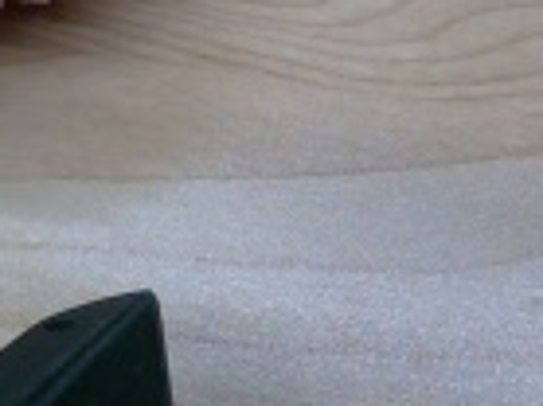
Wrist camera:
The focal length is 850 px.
Of pixel (154, 126) and pixel (72, 318), the more distant from the viewpoint is pixel (154, 126).
The scene depth at pixel (279, 189) is 0.117 m.
The distance between the camera and pixel (123, 126) comes out to 0.128 m.
The camera sees pixel (95, 17) at a depth of 0.140 m.
The image puts pixel (459, 9) at a depth of 0.128 m.
Pixel (72, 60) is at a depth of 0.136 m.
